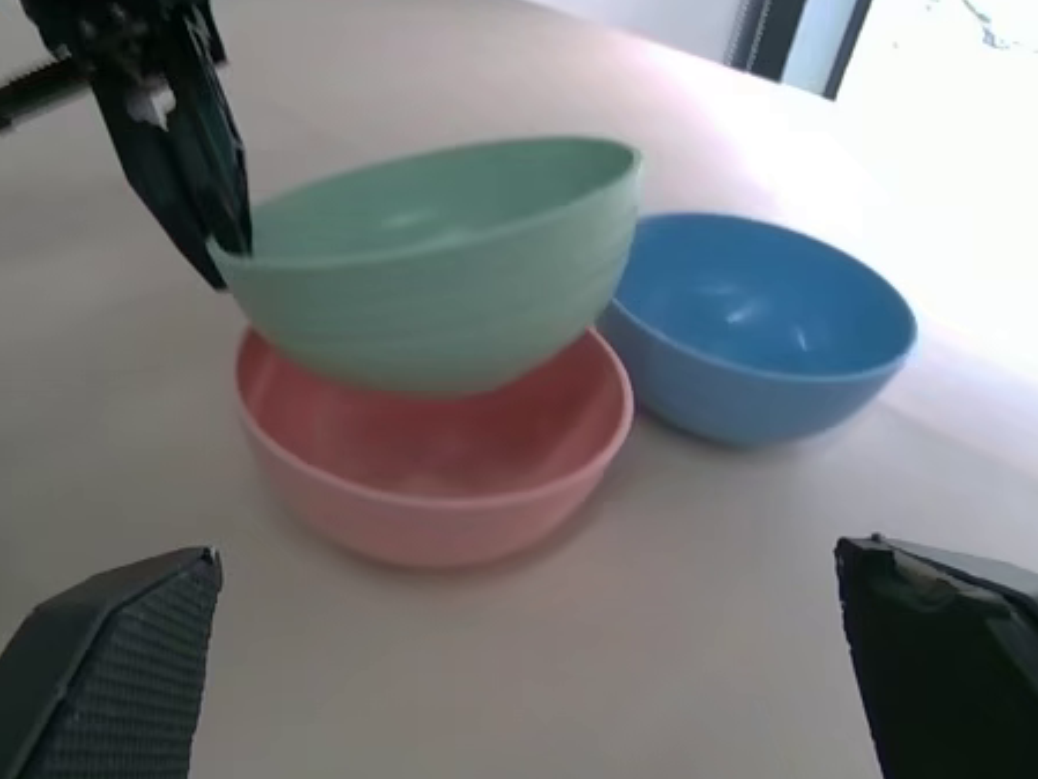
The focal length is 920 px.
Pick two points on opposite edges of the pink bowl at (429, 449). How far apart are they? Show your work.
True size ≈ 11.2 cm
Opposite edges: (255, 449), (618, 449)
Size in pixels = 618 − 255 = 363 px
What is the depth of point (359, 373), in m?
0.265
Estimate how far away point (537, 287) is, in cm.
24.9
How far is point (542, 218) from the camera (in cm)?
23.7
